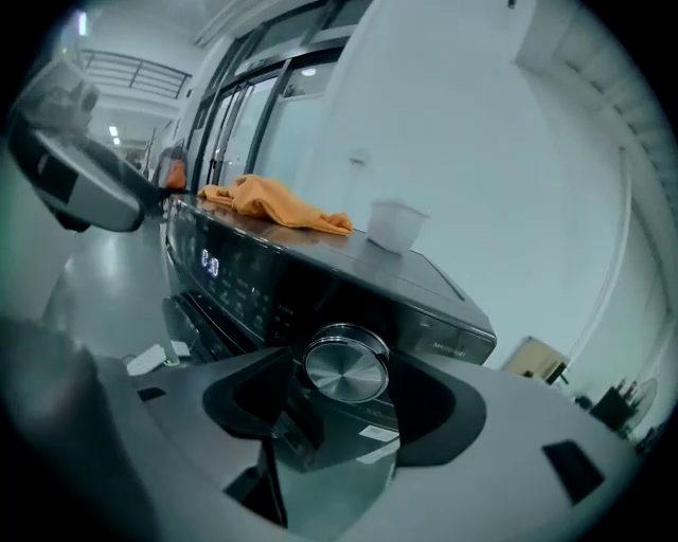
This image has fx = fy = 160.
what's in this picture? A gripper's two dark fingers are around the round knob of a black appliance that has an orange cloth and a small whitish container on top, in a bright room with white walls.
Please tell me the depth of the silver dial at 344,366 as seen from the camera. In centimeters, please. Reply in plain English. The estimated depth of the silver dial at 344,366 from the camera is 10.1 cm.
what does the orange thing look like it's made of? It looks like soft fabric.
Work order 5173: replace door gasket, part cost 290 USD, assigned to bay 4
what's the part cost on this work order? 290 USD
